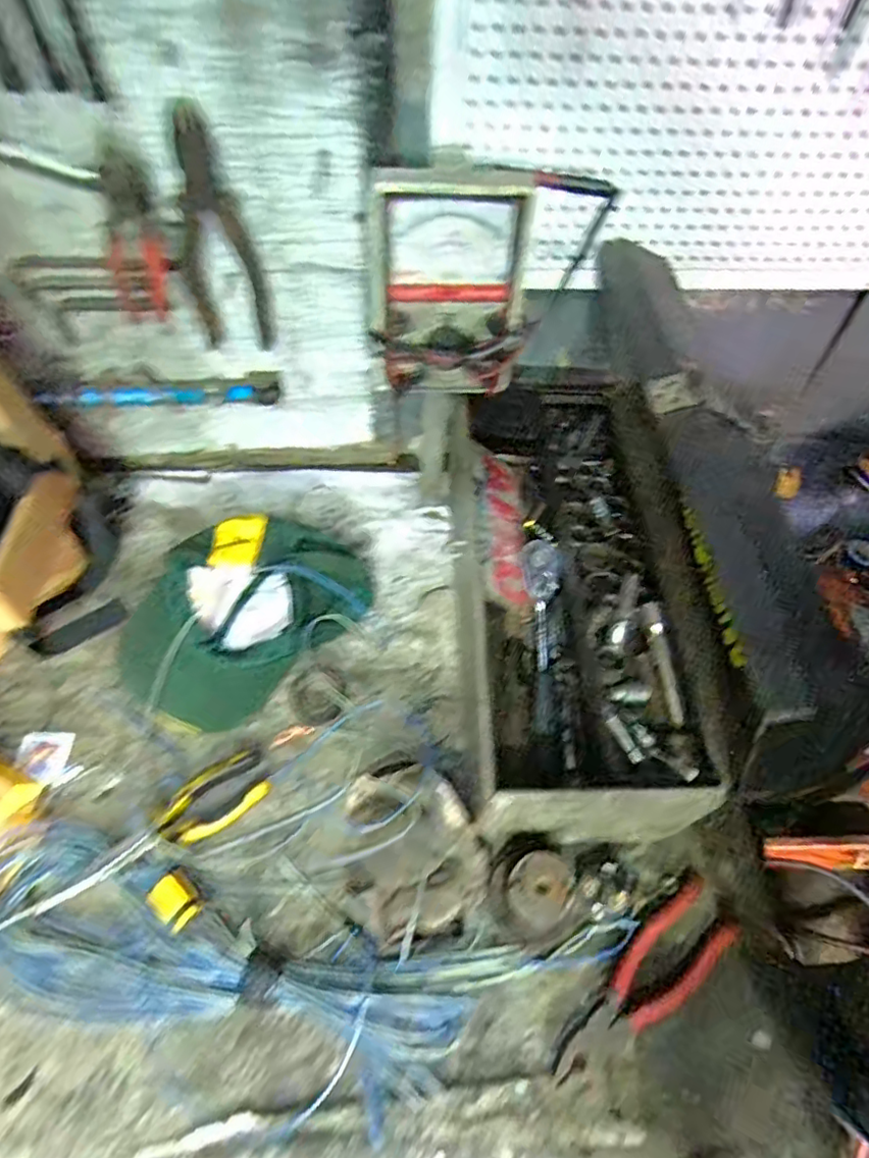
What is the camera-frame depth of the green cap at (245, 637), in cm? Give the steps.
Opposite edges: (140, 701), (327, 535)
Actual span parallel to the image plane ≈ 26.5 cm
Apparent span = √((327 - 140)² + (701 - 535)²) = 250 px
Focal length ≈ 620 px
Depth = focal length · actual span / apparent span = 620 · 26.5 / 250 = 65.7 cm
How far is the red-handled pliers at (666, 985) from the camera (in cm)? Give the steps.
Opposite edges: (706, 886), (552, 1073)
Actual span parallel to the image plane ≈ 20.1 cm
Apparent span = √((706 - 552)² + (1073 - 886)²) = 242 px
Depth = focal length · actual span / apparent span = 620 · 20.1 / 242 = 51.5 cm
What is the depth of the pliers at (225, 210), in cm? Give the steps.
Opposite edges: (174, 104), (269, 349)
Actual span parallel to the image plane ≈ 24.5 cm
Apparent span = √((269 - 174)² + (349 - 104)²) = 263 px
Depth = focal length · actual span / apparent span = 620 · 24.5 / 263 = 57.8 cm
